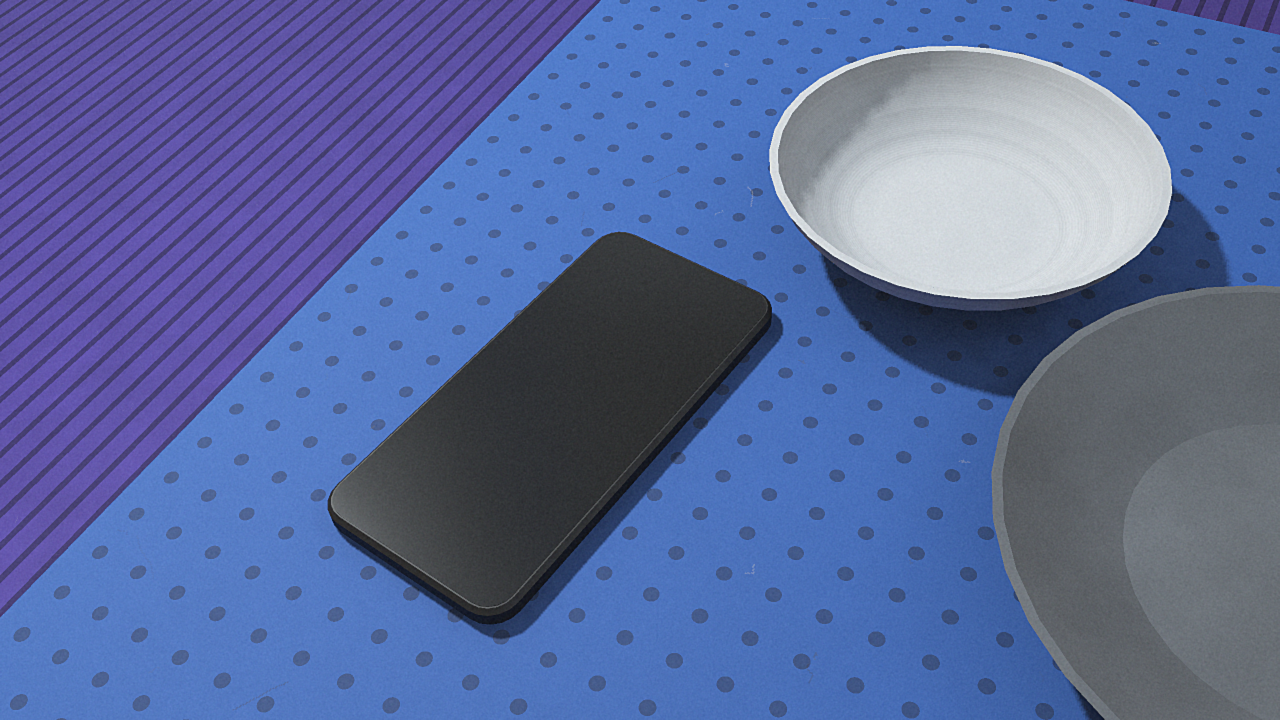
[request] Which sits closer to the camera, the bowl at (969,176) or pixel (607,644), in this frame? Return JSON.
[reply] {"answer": "pixel (607,644)"}
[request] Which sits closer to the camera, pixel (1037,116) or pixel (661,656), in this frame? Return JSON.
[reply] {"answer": "pixel (661,656)"}
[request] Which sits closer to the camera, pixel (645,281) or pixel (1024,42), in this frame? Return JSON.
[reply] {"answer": "pixel (645,281)"}
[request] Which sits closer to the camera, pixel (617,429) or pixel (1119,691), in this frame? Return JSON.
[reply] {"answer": "pixel (1119,691)"}
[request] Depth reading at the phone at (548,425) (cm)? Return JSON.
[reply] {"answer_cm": 39.9}
